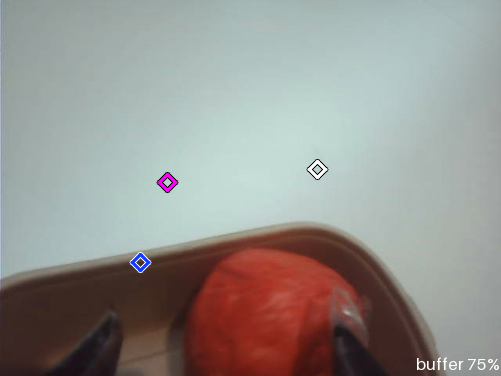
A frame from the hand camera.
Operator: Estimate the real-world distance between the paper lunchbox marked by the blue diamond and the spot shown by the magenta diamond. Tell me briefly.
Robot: ~8.5 cm
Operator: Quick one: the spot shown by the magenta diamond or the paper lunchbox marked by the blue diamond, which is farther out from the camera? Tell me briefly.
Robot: My answer is the spot shown by the magenta diamond.
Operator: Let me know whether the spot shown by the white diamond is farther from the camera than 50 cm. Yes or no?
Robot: No.
